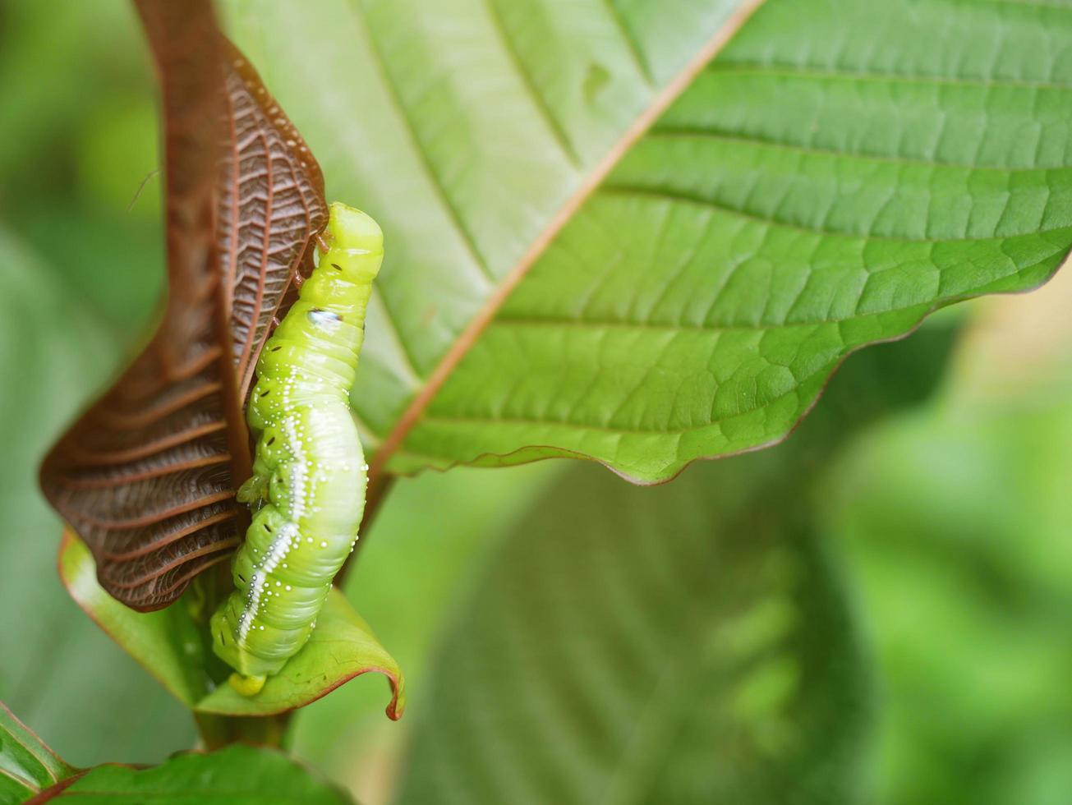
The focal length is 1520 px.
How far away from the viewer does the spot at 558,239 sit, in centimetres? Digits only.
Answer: 21.9
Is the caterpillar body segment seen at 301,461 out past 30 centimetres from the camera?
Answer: Nope.
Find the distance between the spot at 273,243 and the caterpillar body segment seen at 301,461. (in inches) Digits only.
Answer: 1.1
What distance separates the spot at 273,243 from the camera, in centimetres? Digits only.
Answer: 18.3
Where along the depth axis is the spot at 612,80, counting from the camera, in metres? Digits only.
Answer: 0.221
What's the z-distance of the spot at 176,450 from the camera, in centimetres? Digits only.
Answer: 17.4
